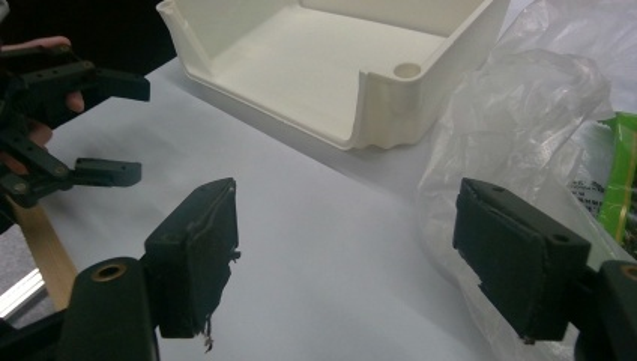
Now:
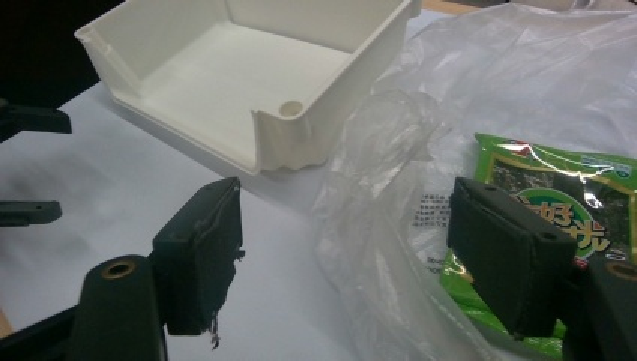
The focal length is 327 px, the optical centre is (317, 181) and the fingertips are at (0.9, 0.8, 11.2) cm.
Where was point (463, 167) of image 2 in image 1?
[586, 151]
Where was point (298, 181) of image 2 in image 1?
[388, 160]
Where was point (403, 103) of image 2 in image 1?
[547, 62]
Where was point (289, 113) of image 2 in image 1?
[405, 75]
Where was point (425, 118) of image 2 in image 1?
[586, 75]
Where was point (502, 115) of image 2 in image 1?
[627, 96]
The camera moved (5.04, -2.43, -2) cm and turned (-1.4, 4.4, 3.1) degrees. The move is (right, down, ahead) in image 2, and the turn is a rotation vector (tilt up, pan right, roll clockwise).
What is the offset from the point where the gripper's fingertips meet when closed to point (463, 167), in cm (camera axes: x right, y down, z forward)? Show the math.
Same point in image 1: (586, 151)
Lens distortion: small
Without the rotation = (586, 151) rotated by (1.4, -4.4, -3.1) degrees = (545, 132)
Disparity in x = 545 − 463 = 82 px
Pixels from centre = 545 − 317 = 228 px
Depth = (focal length × move right − pixels from centre × move ahead) / disparity = (327 × 5.04 − 228 × (-2)) / 82 = (1648.08 − (-456)) / 82 = 2104.08 / 82 = 25.7 cm
Right of the camera = (x − centre x) × depth / focal length = (463 − 317) × 25.7 / 327 = 11.5 cm
Down from the camera = (y − centre y) × depth / focal length = (167 − 181) × 25.7 / 327 = -1.1 cm
Offset = (right, down, depth) − fingertips = (11.5, -1.1, 25.7) − (0.9, 0.8, 11.2) = (10.6, -1.9, 14.5) cm
Between the fingers? no
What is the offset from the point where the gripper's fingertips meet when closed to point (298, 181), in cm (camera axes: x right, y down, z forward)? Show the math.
Same point in image 1: (388, 160)
Lens distortion: small
Without the rotation = (388, 160) rotated by (1.4, -4.4, -3.1) degrees = (361, 149)
Disparity in x = 361 − 298 = 63 px
Pixels from centre = 361 − 317 = 44 px
Depth = (focal length × move right − pixels from centre × move ahead) / disparity = (327 × 5.04 − 44 × (-2)) / 63 = (1648.08 − (-88)) / 63 = 1736.08 / 63 = 27.6 cm
Right of the camera = (x − centre x) × depth / focal length = (298 − 317) × 27.6 / 327 = -1.6 cm
Down from the camera = (y − centre y) × depth / focal length = (181 − 181) × 27.6 / 327 = 0.0 cm
Offset = (right, down, depth) − fingertips = (-1.6, 0.0, 27.6) − (0.9, 0.8, 11.2) = (-2.5, -0.8, 16.4) cm
Between the fingers? no
